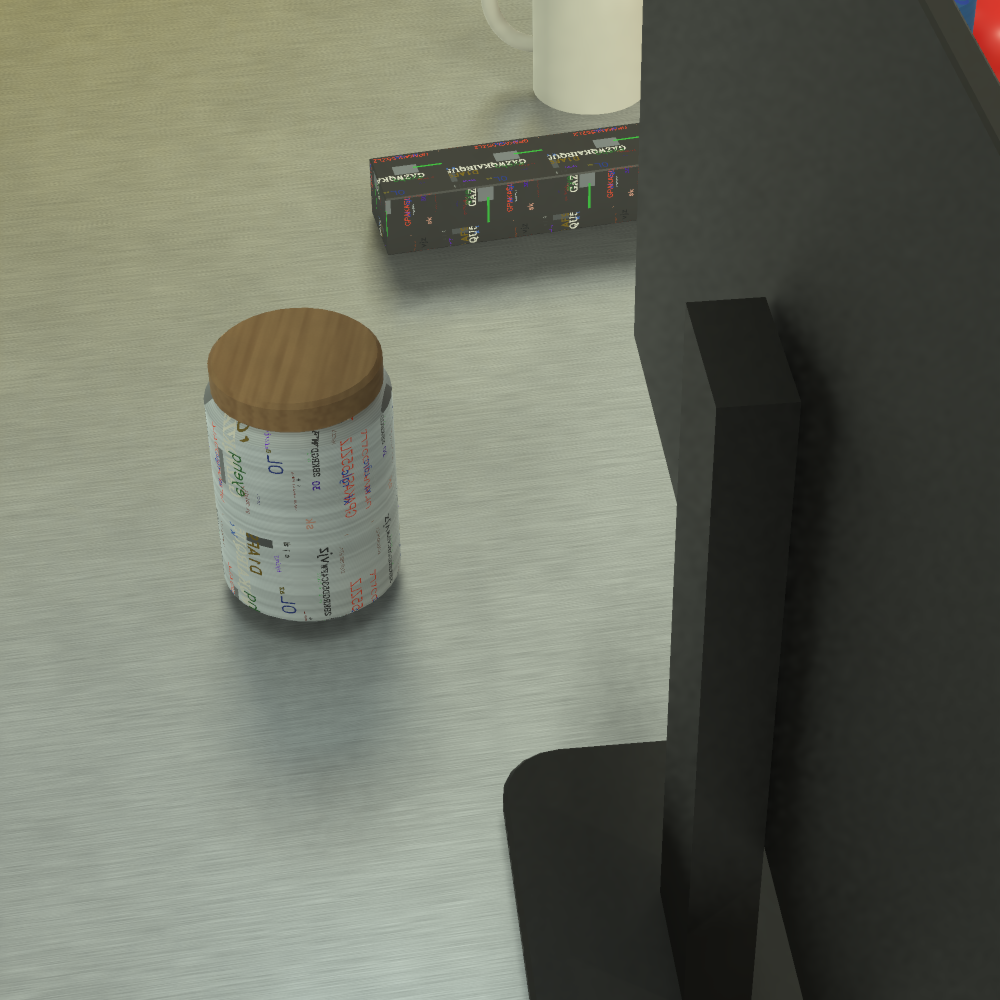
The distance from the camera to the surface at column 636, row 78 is 1.37 m.
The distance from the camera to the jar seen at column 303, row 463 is 0.96 m.
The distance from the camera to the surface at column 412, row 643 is 1.01 m.
